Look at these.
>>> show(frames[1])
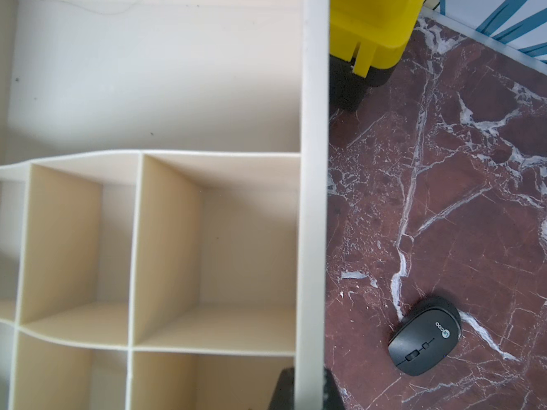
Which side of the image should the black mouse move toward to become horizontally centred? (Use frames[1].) Left
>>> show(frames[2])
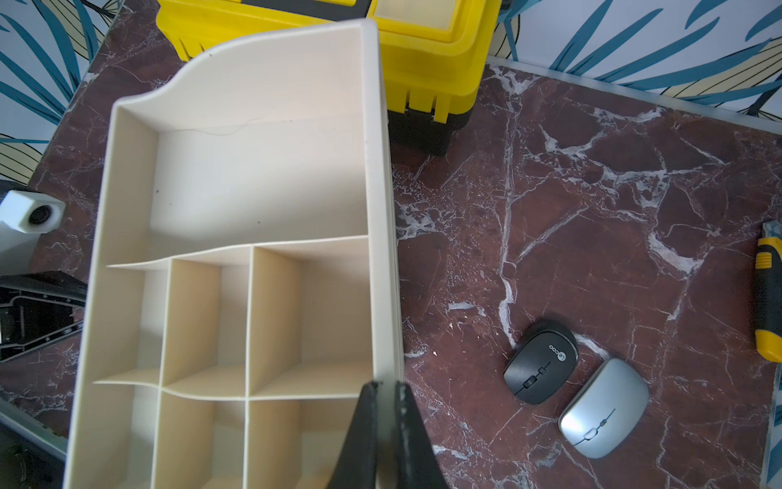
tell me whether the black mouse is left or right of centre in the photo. Right
